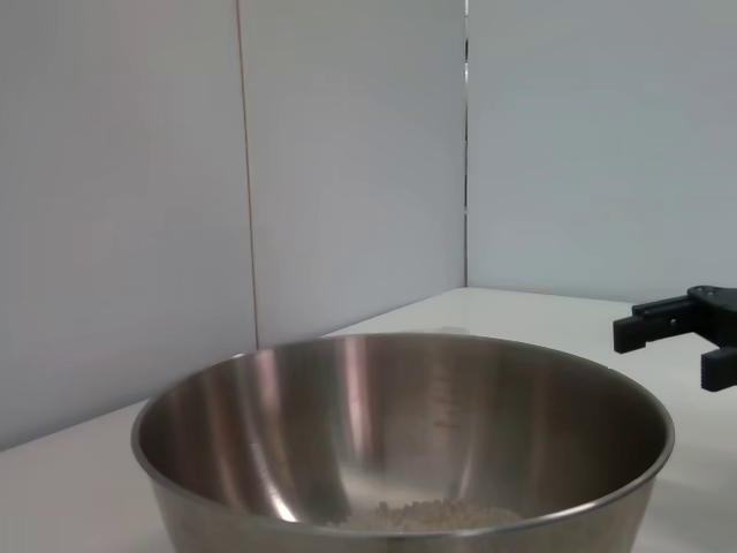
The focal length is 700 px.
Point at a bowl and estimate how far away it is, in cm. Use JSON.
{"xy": [346, 426], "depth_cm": 39.9}
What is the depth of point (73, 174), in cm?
51.0
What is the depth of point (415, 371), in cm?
40.8
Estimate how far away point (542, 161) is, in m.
0.881
